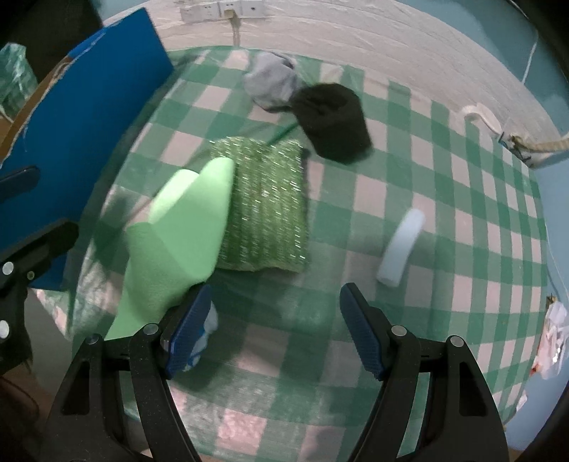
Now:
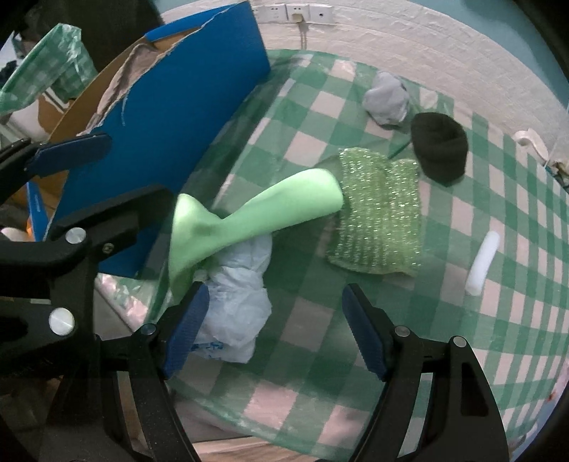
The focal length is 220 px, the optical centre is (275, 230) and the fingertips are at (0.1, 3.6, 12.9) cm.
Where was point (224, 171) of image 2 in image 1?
[112, 181]
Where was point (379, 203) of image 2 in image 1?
[248, 192]
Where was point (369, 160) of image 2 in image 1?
[238, 147]
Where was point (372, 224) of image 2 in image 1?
[240, 217]
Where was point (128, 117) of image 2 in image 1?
[30, 143]
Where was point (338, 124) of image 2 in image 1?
[218, 116]
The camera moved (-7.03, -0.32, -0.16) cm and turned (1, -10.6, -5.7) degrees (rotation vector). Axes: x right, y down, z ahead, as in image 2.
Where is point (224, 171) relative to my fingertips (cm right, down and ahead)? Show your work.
Match in image 1: (112, 181)
Lens distortion: too large to triangulate
Estimated depth ≈ 18.9 cm
Right of the camera ≈ -4.5 cm
Down from the camera ≈ -5.3 cm
From the fingertips = (right, down, depth) - fingertips = (-4.5, -5.3, 18.9) - (0.1, 3.6, 12.9) = (-4.6, -8.9, 6.0) cm
Would closing now pinch that exact spot? no
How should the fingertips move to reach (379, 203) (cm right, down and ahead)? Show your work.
Match in image 1: (248, 192)
Lens distortion: too large to triangulate
Estimated depth ≈ 16.1 cm
Right of the camera ≈ 8.3 cm
Down from the camera ≈ -2.2 cm
From the fingertips = (right, down, depth) - fingertips = (8.3, -2.2, 16.1) - (0.1, 3.6, 12.9) = (8.2, -5.8, 3.2) cm
Would closing now pinch that exact spot? no
